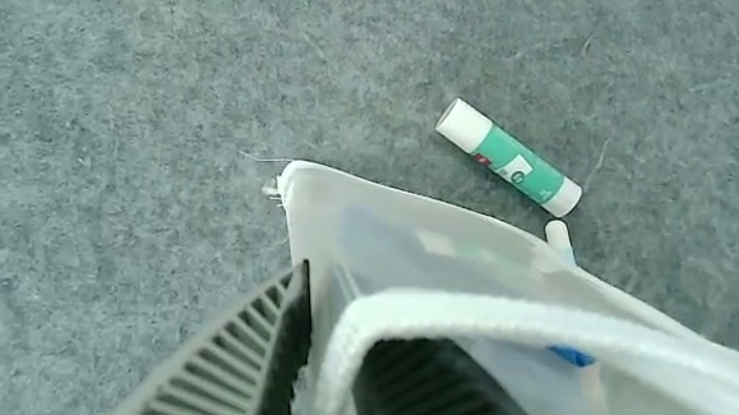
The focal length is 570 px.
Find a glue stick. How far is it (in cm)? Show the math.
Position in the image: (508, 158)
Edge pixels: (444, 111), (575, 207)
Size in pixels = √((575 - 444)² + (207 - 111)²) = 162 px
Real size ≈ 8.1 cm
Distance = focal length × real size / size in pixels = 570 × 8.1 / 162 = 28.5 cm
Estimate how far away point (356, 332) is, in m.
0.101
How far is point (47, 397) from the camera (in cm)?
24.8
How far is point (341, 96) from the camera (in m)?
0.270
